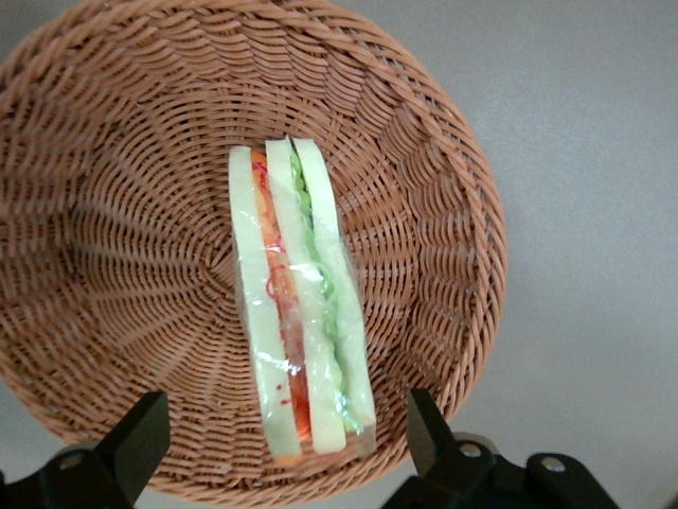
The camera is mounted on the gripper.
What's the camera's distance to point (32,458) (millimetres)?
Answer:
317 millimetres
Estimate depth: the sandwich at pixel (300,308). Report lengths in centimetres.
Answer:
17.1 centimetres
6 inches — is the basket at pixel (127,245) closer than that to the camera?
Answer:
No
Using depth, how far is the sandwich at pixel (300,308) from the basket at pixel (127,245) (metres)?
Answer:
0.140 metres
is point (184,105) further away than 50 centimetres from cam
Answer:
No
